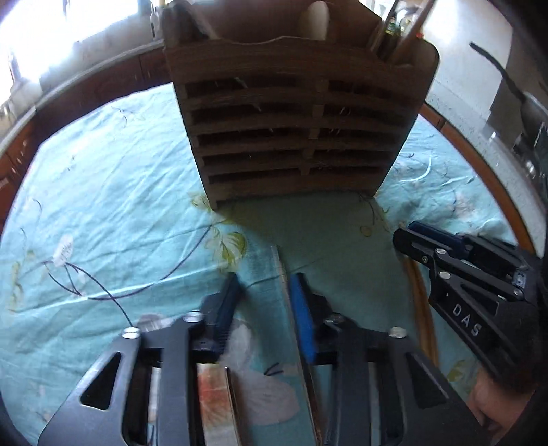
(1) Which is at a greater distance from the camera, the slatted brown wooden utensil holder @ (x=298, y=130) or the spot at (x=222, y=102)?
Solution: The slatted brown wooden utensil holder @ (x=298, y=130)
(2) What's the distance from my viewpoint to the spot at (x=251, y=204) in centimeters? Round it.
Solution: Roughly 16 centimeters
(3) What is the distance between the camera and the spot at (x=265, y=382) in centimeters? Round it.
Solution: Roughly 9 centimeters
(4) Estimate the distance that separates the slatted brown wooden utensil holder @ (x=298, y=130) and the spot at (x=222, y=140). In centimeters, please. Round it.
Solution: Roughly 4 centimeters
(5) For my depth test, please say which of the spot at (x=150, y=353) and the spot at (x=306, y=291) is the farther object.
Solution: The spot at (x=306, y=291)
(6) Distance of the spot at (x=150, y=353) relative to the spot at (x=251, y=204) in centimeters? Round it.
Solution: Roughly 12 centimeters
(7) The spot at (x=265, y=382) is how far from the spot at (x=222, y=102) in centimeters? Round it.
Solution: Roughly 15 centimeters
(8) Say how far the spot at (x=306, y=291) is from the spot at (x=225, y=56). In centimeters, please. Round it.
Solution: Roughly 12 centimeters
